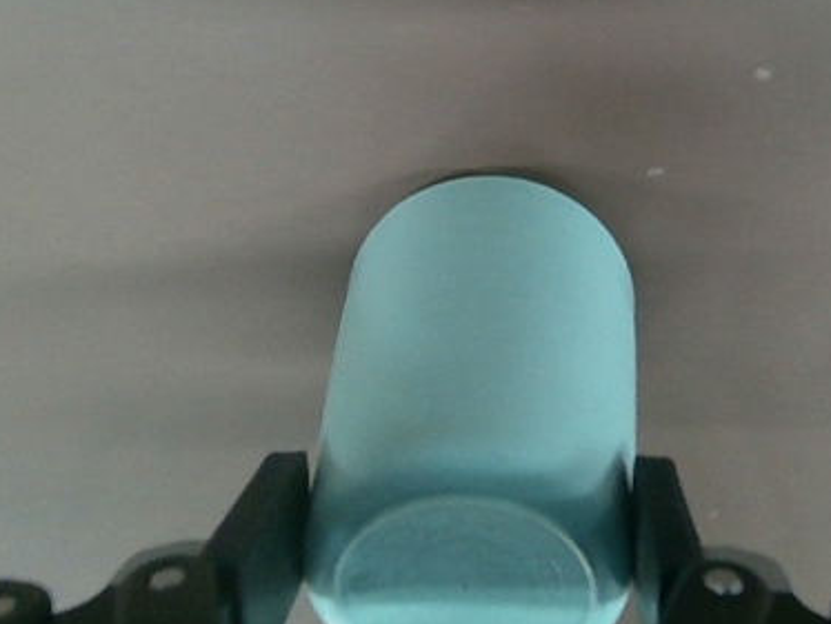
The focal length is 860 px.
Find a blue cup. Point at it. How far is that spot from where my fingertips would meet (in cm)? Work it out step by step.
Where the fingertips would meet: at (475, 500), depth ≈ 16.4 cm
Blue cup: at (469, 507), depth ≈ 13.1 cm
Ahead = object depth - fingertip depth = 13.1 - 16.4 = -3.3 cm
Right of the fingertips ≈ 0.1 cm
Down from the fingertips ≈ -1.1 cm
Straight-line distance = √(ahead² + right² + down²) = √((-3.3)² + 0.1² + (-1.1)²) = 3.5 cm
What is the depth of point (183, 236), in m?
0.216
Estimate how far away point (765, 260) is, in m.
0.218
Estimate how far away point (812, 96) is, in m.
0.200
